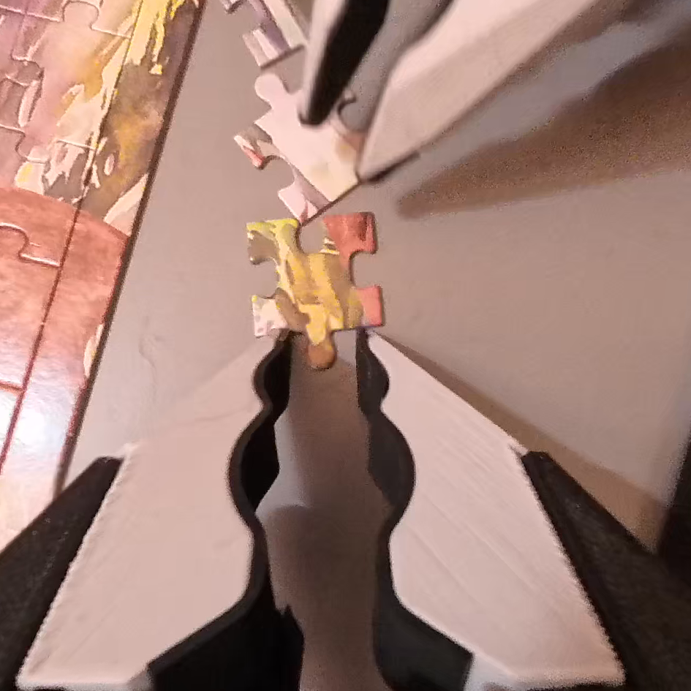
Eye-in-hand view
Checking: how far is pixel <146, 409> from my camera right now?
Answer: 0.153 m
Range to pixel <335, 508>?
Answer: 0.148 m
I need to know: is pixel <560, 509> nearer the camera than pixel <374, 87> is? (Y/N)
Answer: Y
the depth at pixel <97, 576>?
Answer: 0.071 m
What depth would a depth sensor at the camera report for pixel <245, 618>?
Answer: 0.066 m
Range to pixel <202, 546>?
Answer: 0.076 m
